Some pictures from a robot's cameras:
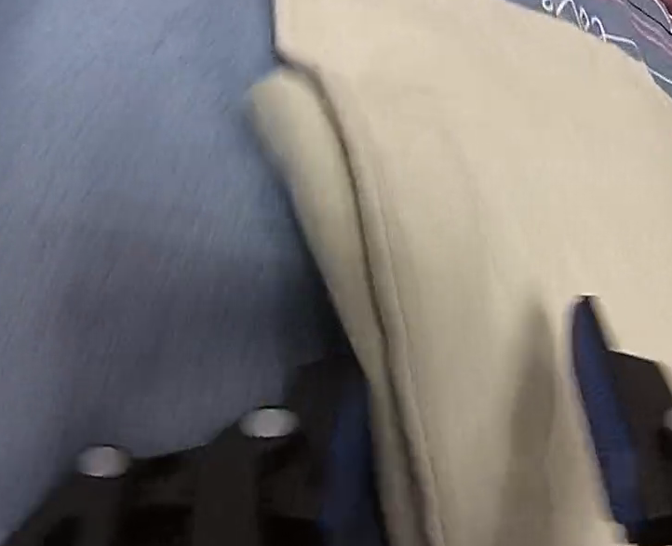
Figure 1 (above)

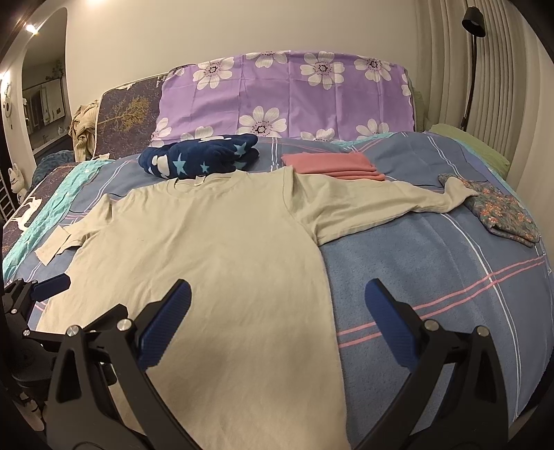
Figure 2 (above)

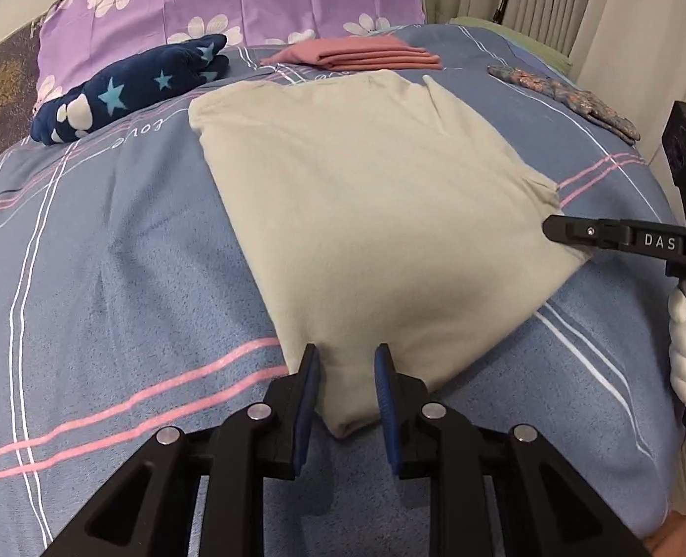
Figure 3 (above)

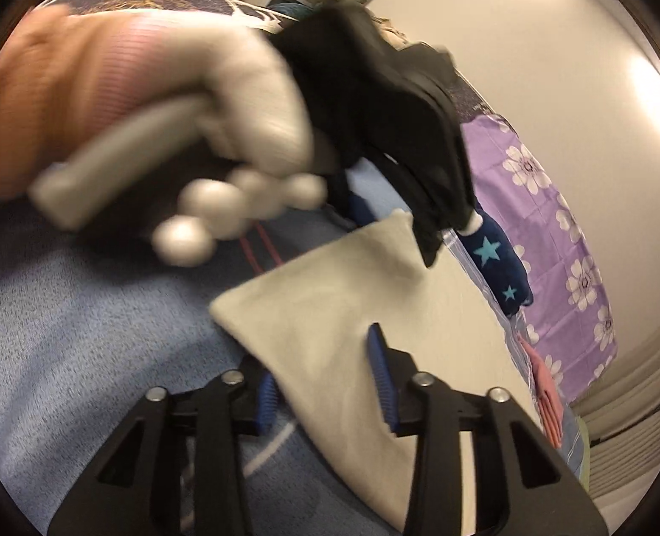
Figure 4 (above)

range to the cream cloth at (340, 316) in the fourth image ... 12 cm
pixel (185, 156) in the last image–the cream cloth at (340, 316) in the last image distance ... 9 cm
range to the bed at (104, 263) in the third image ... 14 cm
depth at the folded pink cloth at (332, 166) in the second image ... 42 cm
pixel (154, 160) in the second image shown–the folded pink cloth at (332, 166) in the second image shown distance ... 50 cm
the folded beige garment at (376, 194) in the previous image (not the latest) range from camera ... 17 cm
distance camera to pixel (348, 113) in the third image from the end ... 96 cm
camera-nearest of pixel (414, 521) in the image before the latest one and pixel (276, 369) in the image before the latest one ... pixel (414, 521) in the image before the latest one
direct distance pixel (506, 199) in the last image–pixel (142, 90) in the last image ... 114 cm
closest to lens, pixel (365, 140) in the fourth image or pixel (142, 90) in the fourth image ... pixel (142, 90) in the fourth image
